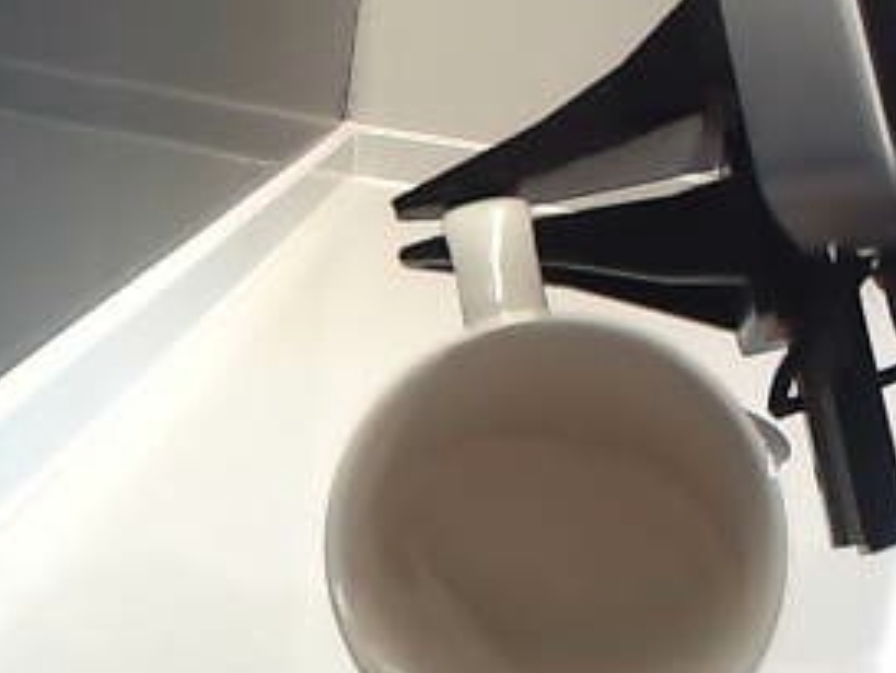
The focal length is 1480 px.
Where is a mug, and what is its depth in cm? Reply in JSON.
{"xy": [559, 533], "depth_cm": 29.3}
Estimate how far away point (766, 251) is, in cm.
31.4
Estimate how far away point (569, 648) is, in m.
0.29
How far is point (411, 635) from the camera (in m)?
0.28
